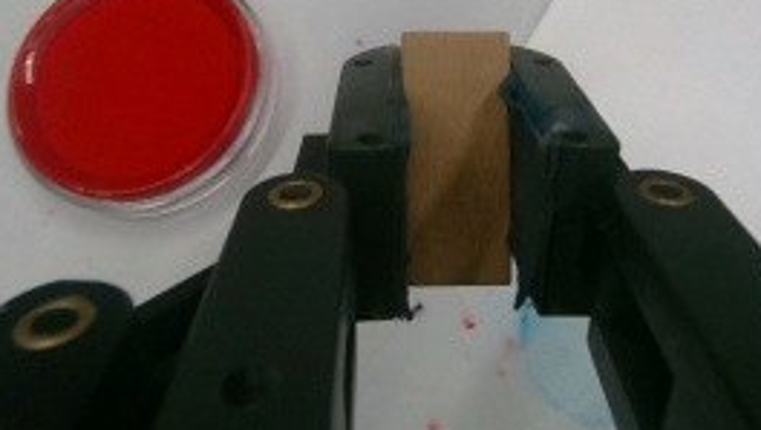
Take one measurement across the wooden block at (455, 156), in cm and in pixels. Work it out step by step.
True size ≈ 4.1 cm
Edge pixels: (455, 33), (455, 284)
Size in pixels = 284 - 33 = 251 px
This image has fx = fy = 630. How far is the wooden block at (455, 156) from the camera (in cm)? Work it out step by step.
Distance from the camera = focal length * true size / size in pixels = 630 * 4.1 / 251 = 10.3 cm
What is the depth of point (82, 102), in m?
0.187
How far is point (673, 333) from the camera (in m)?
0.062
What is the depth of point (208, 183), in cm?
18.6
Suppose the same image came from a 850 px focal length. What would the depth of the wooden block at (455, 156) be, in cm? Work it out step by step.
Distance from the camera = focal length * true size / size in pixels = 850 * 4.1 / 251 = 13.9 cm
